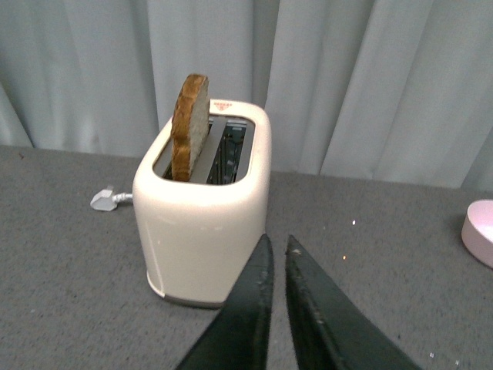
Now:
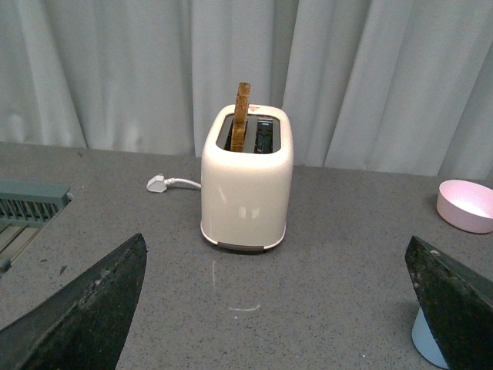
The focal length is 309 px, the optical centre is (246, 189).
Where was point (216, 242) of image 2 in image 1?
[163, 294]
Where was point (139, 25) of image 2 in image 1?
out of view
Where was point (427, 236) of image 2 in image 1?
[449, 279]
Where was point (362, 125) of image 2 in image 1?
[369, 125]
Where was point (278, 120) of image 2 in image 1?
[253, 124]
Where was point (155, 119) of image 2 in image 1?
[110, 114]
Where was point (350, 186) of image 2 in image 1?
[351, 203]
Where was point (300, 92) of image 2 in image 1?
[289, 82]
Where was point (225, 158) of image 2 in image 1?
[163, 191]
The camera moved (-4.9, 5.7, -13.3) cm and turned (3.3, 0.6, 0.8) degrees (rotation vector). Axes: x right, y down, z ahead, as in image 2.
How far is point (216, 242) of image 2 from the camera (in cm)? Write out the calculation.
In image 1: (163, 294)
Lens distortion: small
With the camera's turn undone = (163, 294) rotated by (-3.3, -0.6, -0.8) degrees = (159, 316)
Parallax in y = 316 - 242 = 74 px
Pixels from centre = 316 - 189 = 127 px
Depth = (focal length × move down - pixels from centre × move ahead) / parallax = (309 × 5.7 - 127 × (-13.3)) / 74 = (1761.3 - (-1689.1)) / 74 = 3450.4 / 74 = 46.6 cm
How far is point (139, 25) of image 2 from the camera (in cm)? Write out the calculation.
In image 1: out of view, so can't triangulate
Depth by eye ≈ 57.9 cm
